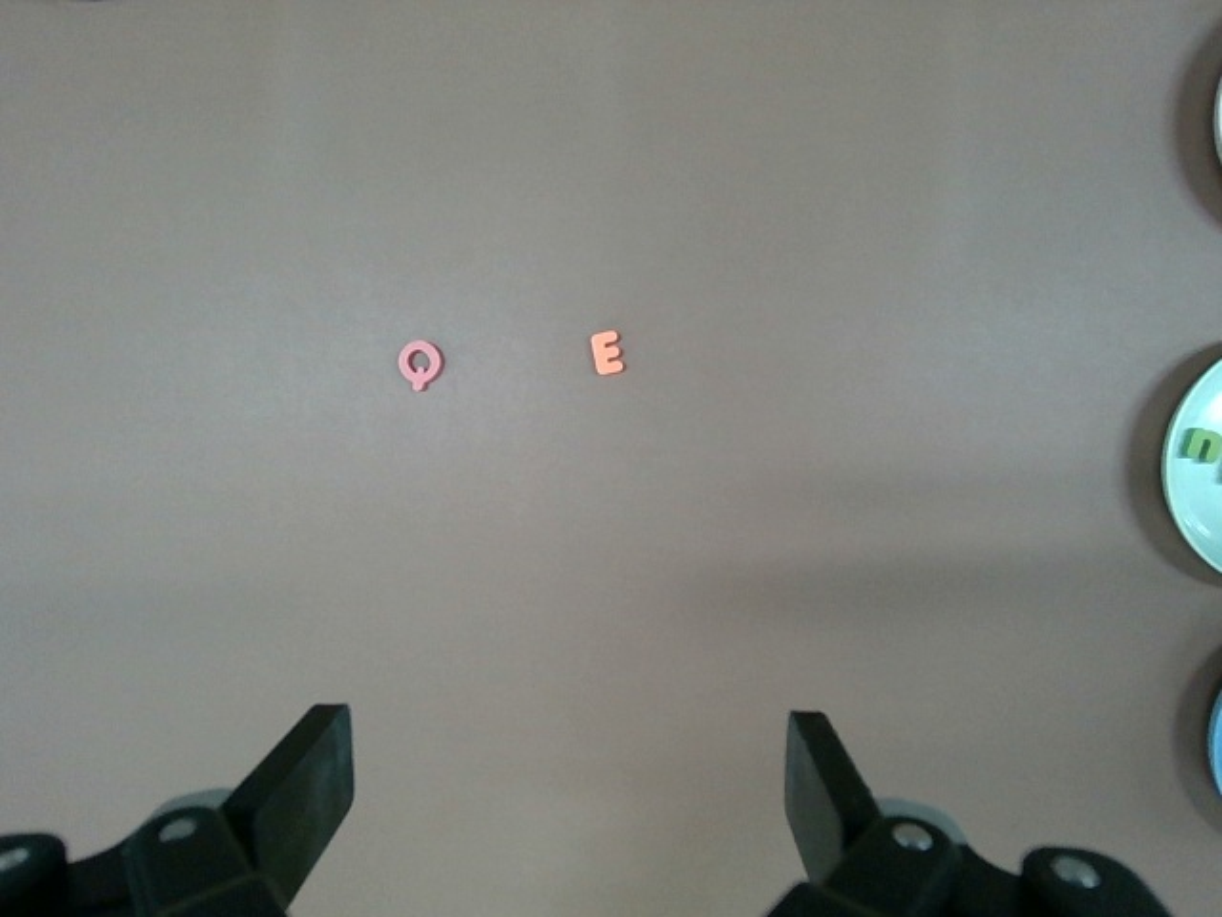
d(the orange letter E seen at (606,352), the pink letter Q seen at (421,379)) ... 14.7 centimeters
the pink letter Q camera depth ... 58.0 centimeters
